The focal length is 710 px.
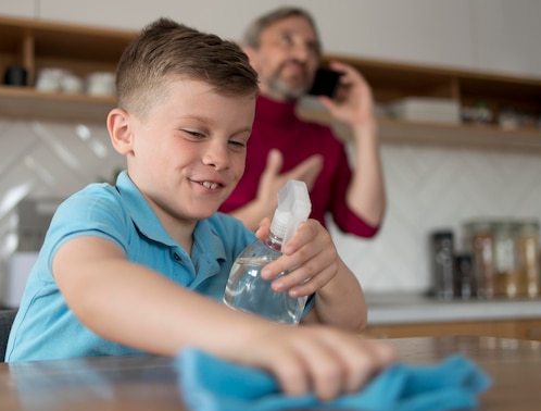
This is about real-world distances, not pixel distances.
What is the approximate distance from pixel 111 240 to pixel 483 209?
260 centimetres

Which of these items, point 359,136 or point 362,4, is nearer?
point 359,136

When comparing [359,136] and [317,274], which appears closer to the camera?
[317,274]

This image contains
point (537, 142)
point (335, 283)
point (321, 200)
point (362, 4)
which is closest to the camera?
point (335, 283)

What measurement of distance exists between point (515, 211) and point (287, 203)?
8.83 ft

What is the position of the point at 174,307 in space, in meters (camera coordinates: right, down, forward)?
(-0.07, 0.07, 0.51)

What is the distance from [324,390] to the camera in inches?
15.2

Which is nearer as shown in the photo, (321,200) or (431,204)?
(321,200)

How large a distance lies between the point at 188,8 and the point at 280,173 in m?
0.69

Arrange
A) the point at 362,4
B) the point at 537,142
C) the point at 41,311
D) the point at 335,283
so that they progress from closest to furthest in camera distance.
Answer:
the point at 41,311, the point at 335,283, the point at 362,4, the point at 537,142

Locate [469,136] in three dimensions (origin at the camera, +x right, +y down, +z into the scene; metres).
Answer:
(0.80, -0.28, 2.87)

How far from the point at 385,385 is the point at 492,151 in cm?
290

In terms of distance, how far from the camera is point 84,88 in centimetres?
221

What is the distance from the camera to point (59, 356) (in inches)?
31.3

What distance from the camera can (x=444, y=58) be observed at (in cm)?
273

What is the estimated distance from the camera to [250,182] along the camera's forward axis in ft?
6.32

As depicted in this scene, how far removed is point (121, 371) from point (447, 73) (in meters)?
2.39

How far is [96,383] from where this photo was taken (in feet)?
1.63

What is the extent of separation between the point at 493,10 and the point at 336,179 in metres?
1.20

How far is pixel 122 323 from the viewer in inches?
21.6

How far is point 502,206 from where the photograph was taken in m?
3.10

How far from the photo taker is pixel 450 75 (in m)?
2.75

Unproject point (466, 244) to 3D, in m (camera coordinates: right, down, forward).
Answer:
(0.82, 0.16, 2.97)
